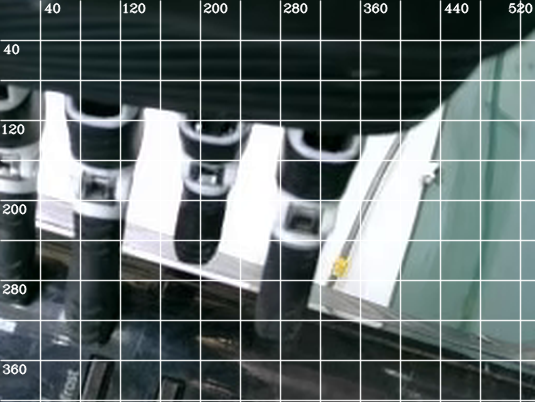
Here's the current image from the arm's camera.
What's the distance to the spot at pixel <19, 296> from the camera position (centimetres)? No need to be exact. 17
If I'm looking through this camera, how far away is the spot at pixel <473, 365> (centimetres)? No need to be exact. 18
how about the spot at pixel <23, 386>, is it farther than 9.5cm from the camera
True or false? true
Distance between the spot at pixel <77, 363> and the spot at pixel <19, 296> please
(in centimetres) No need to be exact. 2
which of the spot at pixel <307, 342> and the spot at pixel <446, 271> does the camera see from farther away spot at pixel <446, 271>
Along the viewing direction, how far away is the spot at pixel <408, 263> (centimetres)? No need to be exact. 54
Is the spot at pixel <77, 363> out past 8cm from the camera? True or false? true
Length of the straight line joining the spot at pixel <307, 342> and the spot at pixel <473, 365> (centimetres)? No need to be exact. 4
